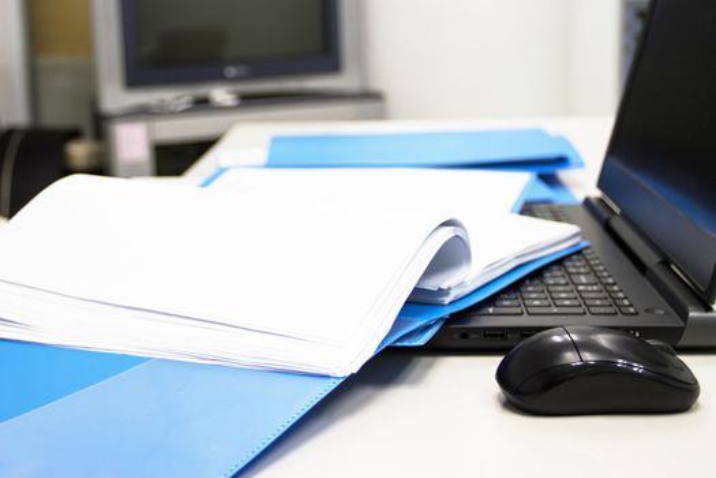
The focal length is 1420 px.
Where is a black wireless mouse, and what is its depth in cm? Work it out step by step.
Pixel: (595, 374)
Edges: (498, 369), (697, 381)
Size in pixels = sqrt((697 - 498)^2 + (381 - 369)^2) = 199 px
Real size: about 9.9 cm
Depth = focal length * real size / size in pixels = 1420 * 9.9 / 199 = 70.6 cm
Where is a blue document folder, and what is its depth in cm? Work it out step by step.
Pixel: (428, 149)
Edges: (270, 149), (578, 155)
Size in pixels = sqrt((578 - 270)^2 + (155 - 149)^2) = 308 px
Real size: about 28.7 cm
Depth = focal length * real size / size in pixels = 1420 * 28.7 / 308 = 132.3 cm
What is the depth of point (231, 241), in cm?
79.0
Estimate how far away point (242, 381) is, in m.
0.72
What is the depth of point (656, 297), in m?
0.83
